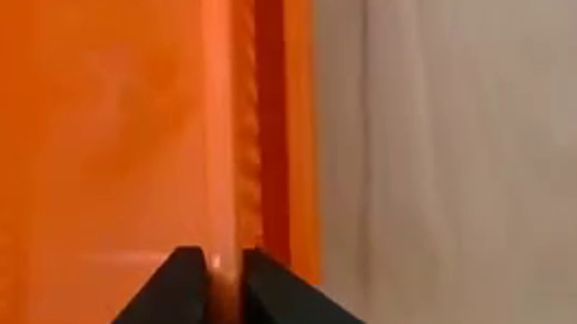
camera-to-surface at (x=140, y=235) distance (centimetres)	16.0
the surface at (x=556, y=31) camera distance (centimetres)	19.8
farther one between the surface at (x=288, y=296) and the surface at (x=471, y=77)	surface at (x=471, y=77)
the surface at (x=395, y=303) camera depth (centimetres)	19.6
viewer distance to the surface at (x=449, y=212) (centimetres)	19.7
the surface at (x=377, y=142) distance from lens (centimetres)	20.2
